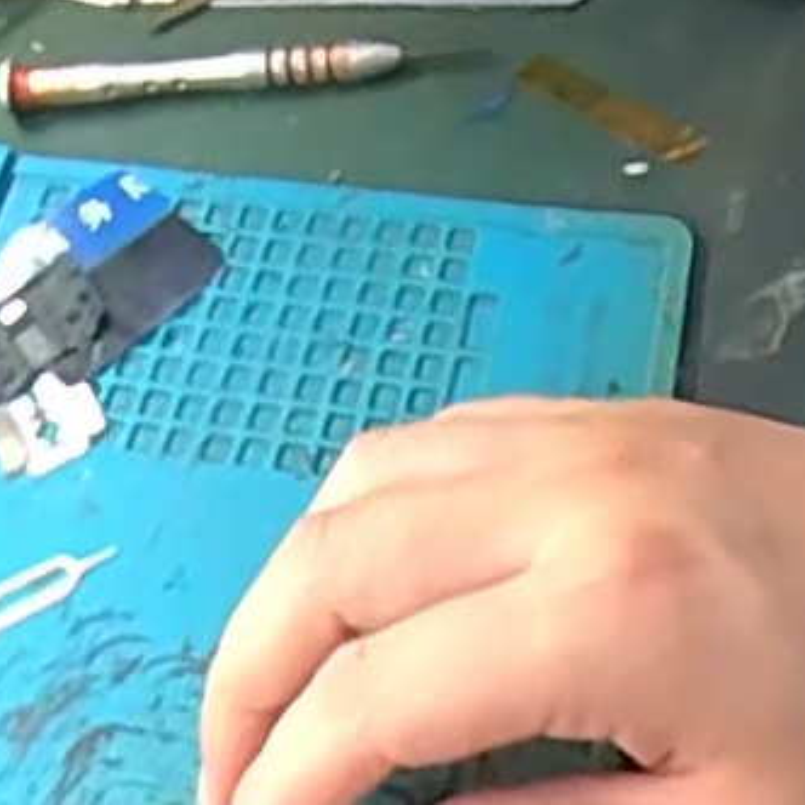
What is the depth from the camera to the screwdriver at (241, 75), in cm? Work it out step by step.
Edges: (0, 84), (491, 57)
Real size parallel to the image plane ≈ 11.8 cm
Size in the image = √((491 - 0)² + (84 - 57)²) = 492 px
Focal length ≈ 1590 px
Distance = focal length · real size / size in the image = 1590 · 11.8 / 492 = 38.1 cm
